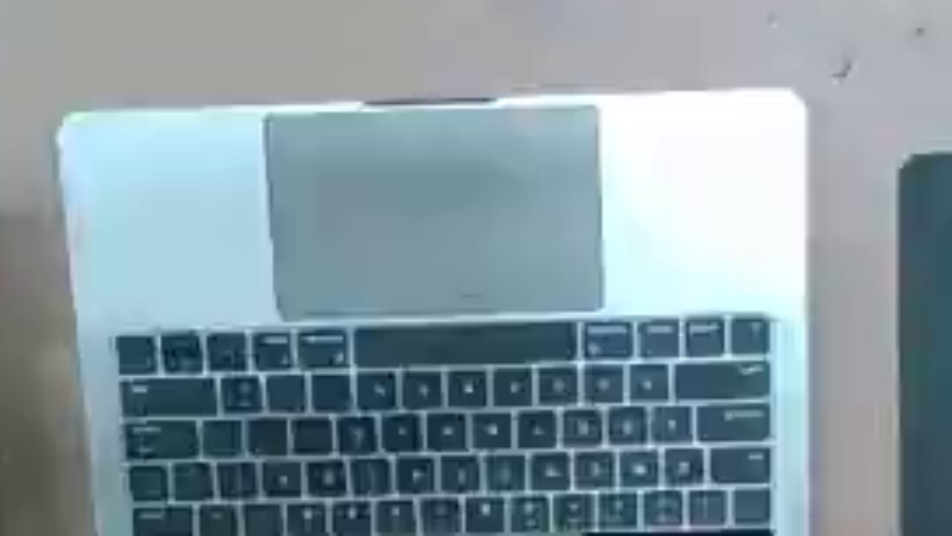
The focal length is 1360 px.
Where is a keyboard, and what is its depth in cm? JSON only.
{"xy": [551, 436], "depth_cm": 57.3}
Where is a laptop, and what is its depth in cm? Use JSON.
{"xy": [404, 345], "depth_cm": 56.6}
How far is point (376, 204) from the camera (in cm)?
55.6
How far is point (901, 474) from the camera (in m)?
0.58
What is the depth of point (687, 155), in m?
0.55
